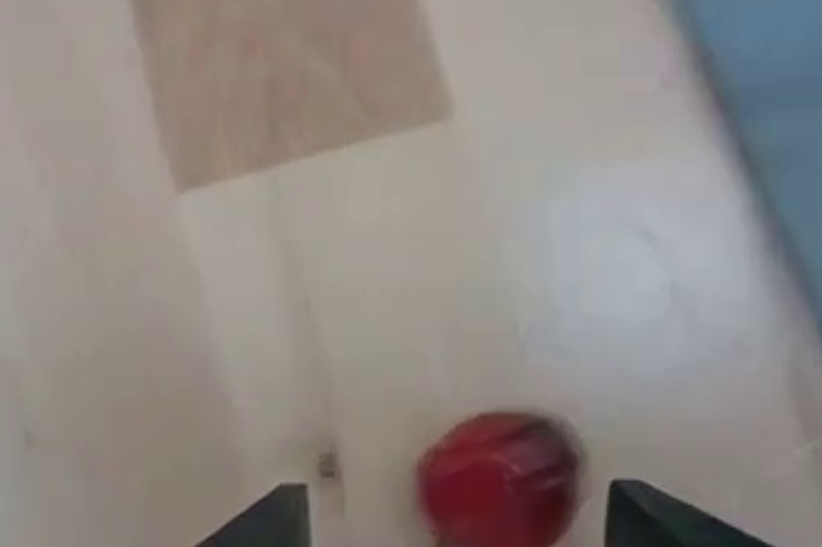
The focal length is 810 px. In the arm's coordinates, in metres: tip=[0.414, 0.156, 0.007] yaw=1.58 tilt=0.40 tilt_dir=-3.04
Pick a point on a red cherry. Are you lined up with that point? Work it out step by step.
Red cherry: at (493, 486)
Where the gripper would land: (457, 502)
Offset right in the image ≈ 0.005 m
Offset up in the image ≈ 0.003 m
Image right, in the arm's axes = (cos(yaw), sin(yaw)) = (cos(1.58), sin(1.58)) = (-0.009, 1.000)
Image up, in the arm's axes = (-sin(yaw), cos(yaw)) = (-1.000, -0.009)
Move = offset right × image right + offset up × image up = 0.005 × (-0.009, 1.000) + 0.003 × (-1.000, -0.009) = (-0.003, 0.005) m
Target = tip + move = (0.414, 0.156) + (-0.003, 0.005) = (0.411, 0.161) m
Distance to move = √((-0.003)² + 0.005²) = 0.006 m
Lined up (within 0.02 m)? 0.006 < 0.02, so yes
